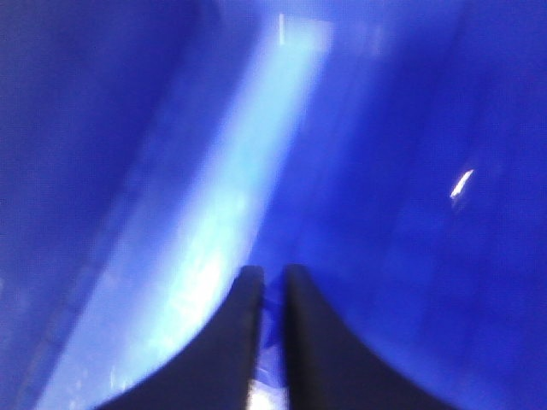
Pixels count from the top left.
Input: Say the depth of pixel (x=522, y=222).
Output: That's 12 inches.
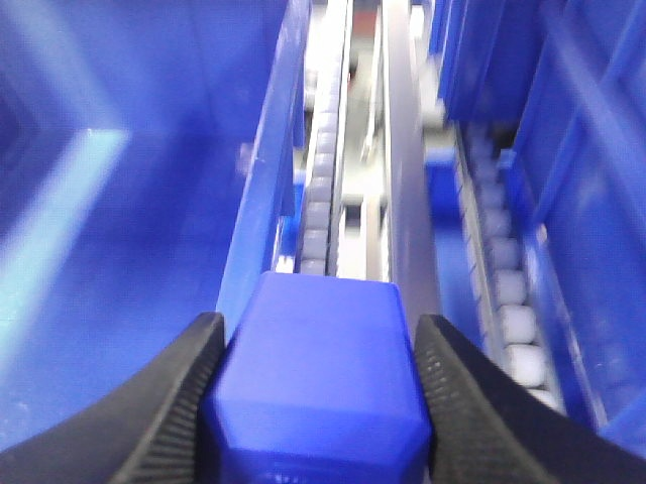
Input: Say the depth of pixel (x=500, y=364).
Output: That's 15 inches.
